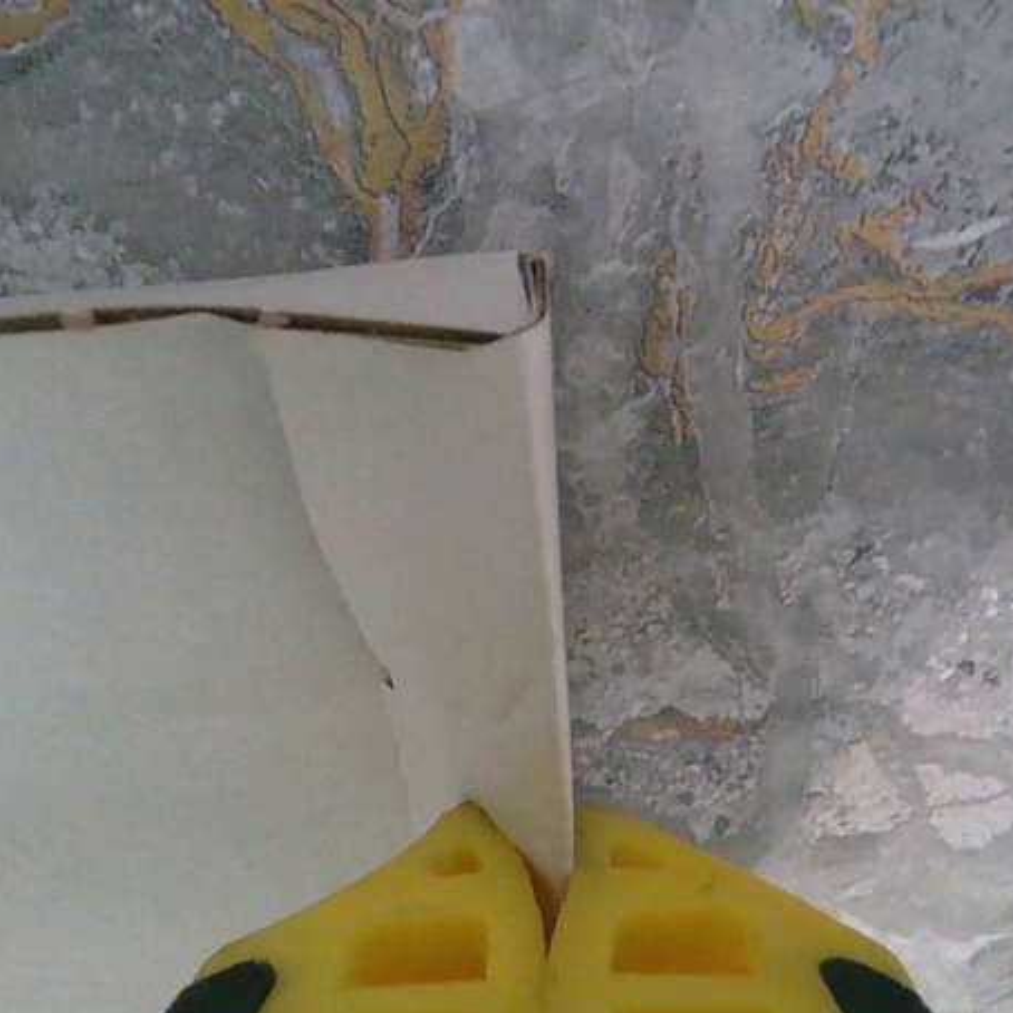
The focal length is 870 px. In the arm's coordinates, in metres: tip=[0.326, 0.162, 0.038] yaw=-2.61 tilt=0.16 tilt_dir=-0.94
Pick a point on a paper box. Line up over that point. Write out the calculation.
Paper box: pixel (90, 672)
Going straight down, the gripper lands at: (546, 751)
Offset right in the image ~ -0.055 m
Offset up in the image ~ 0.015 m
Image right, in the arm's axes = (cos(yaw), sin(yaw)) = (cos(-2.61), sin(-2.61)) = (-0.862, -0.507)
Image up, in the arm's axes = (-sin(yaw), cos(yaw)) = (0.507, -0.862)
Move = offset right * image right + offset up * image up = -0.055 * (-0.862, -0.507) + 0.015 * (0.507, -0.862) = (0.055, 0.015) m
Target = tip + move = (0.326, 0.162) + (0.055, 0.015) = (0.381, 0.177) m
Distance to move = sqrt(0.055**2 + 0.015**2) = 0.057 m
Lined up before the move (within 0.02 m)? 0.057 >= 0.02, so no
